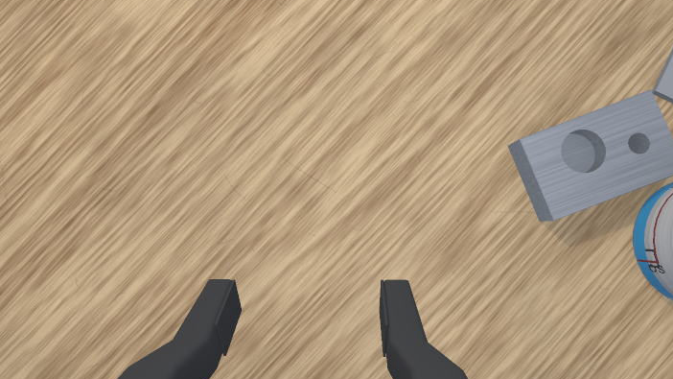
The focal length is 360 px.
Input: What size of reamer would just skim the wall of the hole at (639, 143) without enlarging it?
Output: 1 cm
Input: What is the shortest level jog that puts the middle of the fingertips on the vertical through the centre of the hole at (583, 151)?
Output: 14 cm
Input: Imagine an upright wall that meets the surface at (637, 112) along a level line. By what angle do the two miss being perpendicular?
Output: 0 deg
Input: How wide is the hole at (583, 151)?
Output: 2 cm
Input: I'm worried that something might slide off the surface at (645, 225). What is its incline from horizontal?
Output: 90 deg
